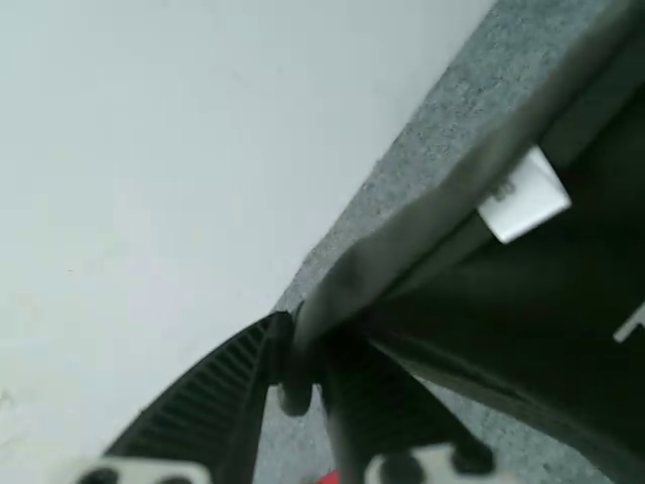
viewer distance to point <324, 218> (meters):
0.424
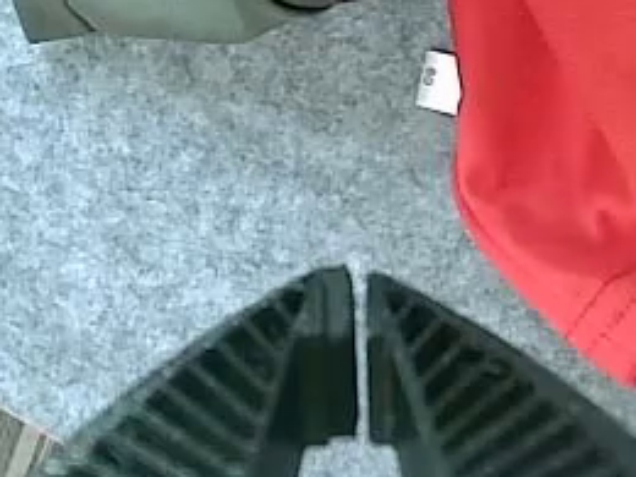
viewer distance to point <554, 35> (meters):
0.228
